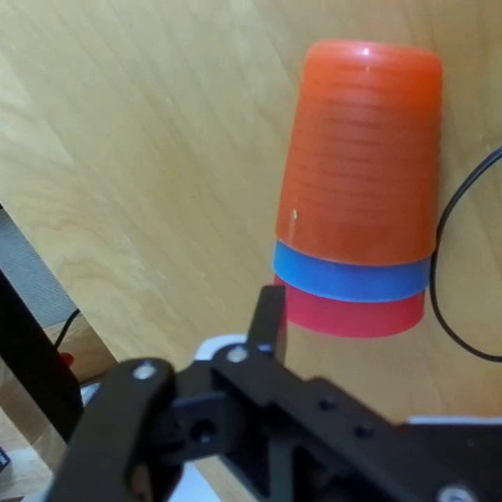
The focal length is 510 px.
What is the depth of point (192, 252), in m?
0.309
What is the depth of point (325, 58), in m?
0.200
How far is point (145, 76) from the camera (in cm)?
26.5
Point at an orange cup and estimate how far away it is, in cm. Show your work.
Pixel: (359, 192)
Opposite edges: (351, 263), (381, 43)
Size in the image = sqrt((381 - 351)^2 + (263 - 43)^2) = 222 px
True size: about 8.5 cm
Depth = focal length * true size / size in the image = 510 * 8.5 / 222 = 19.5 cm
